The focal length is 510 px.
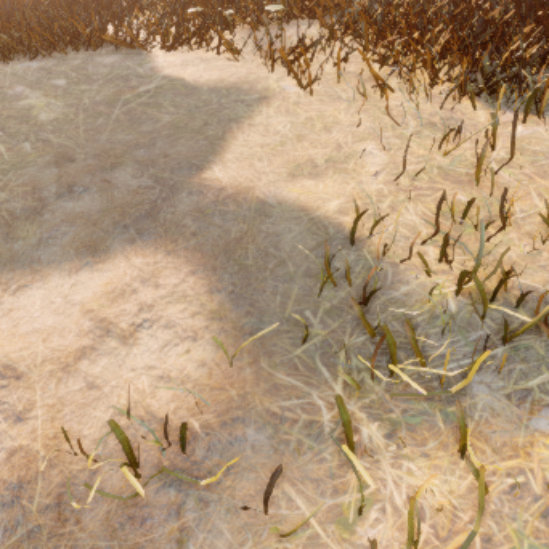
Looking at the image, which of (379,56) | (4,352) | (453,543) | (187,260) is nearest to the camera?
(453,543)

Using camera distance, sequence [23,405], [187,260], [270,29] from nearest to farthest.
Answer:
[23,405], [187,260], [270,29]

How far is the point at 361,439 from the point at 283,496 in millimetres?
422

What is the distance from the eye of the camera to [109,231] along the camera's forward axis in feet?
11.4

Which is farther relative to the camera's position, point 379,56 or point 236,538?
point 379,56

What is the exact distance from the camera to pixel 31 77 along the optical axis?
5228mm

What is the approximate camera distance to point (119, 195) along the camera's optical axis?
378cm

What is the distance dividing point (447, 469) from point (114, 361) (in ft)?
5.32

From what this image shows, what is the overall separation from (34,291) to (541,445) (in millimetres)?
2713

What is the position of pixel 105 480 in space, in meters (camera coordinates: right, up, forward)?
(-0.77, -0.90, 2.36)

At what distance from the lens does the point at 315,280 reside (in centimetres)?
314

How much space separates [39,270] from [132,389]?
115 cm

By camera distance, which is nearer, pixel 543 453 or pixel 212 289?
pixel 543 453

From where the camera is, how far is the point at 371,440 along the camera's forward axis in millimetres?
2446

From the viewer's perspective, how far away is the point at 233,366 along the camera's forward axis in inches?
108

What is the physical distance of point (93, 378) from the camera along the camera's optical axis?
8.86 ft

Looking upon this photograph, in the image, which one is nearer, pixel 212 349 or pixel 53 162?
pixel 212 349

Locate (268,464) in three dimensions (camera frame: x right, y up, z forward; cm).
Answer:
(-5, -80, 239)

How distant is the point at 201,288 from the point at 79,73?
12.1 feet

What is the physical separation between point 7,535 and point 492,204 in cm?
322

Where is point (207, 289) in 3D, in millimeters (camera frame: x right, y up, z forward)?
(-413, -82, 3118)

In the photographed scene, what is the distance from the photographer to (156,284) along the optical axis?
3.15 meters

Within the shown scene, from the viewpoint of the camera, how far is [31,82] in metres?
5.12
